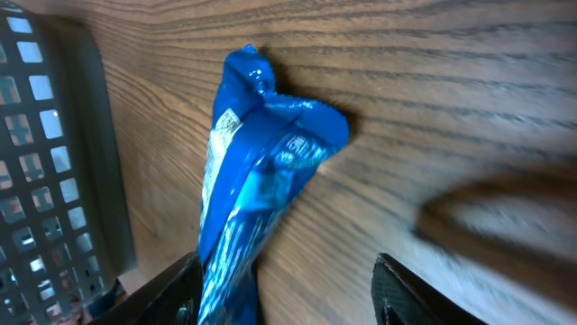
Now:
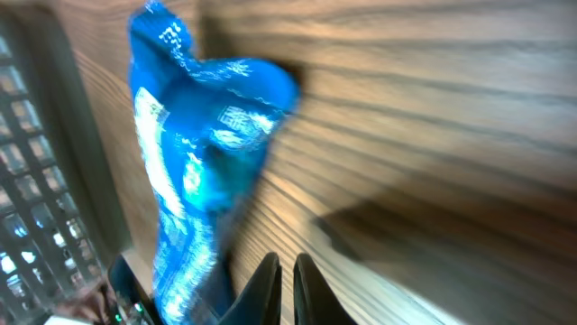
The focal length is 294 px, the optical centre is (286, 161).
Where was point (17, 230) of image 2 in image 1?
[24, 243]
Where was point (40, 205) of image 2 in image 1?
[51, 218]
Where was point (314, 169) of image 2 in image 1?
[407, 172]
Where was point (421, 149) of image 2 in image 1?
[544, 148]
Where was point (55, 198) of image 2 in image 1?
[67, 211]
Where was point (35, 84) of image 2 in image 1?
[63, 94]
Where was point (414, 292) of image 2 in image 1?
[519, 292]
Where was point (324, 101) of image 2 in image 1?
[430, 106]
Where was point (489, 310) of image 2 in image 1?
out of view
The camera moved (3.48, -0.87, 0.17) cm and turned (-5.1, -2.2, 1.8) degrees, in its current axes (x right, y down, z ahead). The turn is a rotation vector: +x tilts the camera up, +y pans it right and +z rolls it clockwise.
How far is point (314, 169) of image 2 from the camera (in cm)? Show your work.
Match in image 1: (407, 172)
Lens distortion: small
With the camera's turn undone = (407, 172) rotated by (5.1, 2.2, -1.8) degrees = (420, 142)
Parallax in x = 420 - 314 = 106 px
Pixels from centre = 420 - 286 = 134 px
Depth = (focal length * move right - pixels from centre * move ahead) / parallax = (294 * 3.48 - 134 * 0.17) / 106 = (1023.12 - 22.78) / 106 = 1000.34 / 106 = 9.4 cm
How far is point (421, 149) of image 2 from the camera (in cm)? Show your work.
Match in image 1: (544, 148)
Lens distortion: small
With the camera's turn undone = (544, 148) rotated by (5.1, 2.2, -1.8) degrees = (566, 112)
Parallax in x = 566 - 421 = 145 px
Pixels from centre = 566 - 286 = 280 px
Depth = (focal length * move right - pixels from centre * move ahead) / parallax = (294 * 3.48 - 280 * 0.17) / 145 = (1023.12 - 47.6) / 145 = 975.52 / 145 = 6.7 cm
